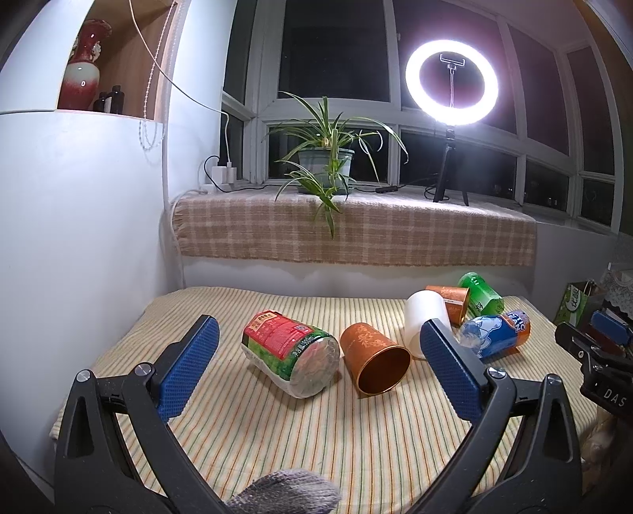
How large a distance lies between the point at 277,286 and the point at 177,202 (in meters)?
0.311

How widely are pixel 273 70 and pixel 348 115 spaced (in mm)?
480

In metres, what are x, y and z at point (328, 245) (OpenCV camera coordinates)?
(0.025, -0.010, 0.504)

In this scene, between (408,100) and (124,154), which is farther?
(408,100)

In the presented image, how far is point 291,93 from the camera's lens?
1.088 metres

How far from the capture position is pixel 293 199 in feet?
1.598

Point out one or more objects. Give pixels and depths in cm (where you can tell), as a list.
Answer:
- plant [326,165]
- blue bottle [495,335]: 26.5 cm
- white cup [425,316]
- orange cup [374,361]
- red-and-green labelled bottle [290,352]: 22.7 cm

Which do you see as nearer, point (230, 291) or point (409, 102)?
point (230, 291)

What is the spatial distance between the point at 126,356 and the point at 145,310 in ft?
0.604

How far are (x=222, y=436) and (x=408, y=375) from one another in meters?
0.244

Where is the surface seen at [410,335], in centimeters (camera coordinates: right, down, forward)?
(12.8, 11.7, 30.4)

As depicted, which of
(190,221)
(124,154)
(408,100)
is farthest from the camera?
(408,100)

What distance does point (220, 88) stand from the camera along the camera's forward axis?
658 mm

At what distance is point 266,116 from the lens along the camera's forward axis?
3.581 ft

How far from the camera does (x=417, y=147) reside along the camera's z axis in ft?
3.724

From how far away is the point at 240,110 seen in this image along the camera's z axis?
0.889 metres

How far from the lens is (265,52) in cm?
96.4

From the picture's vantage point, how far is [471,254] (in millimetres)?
486
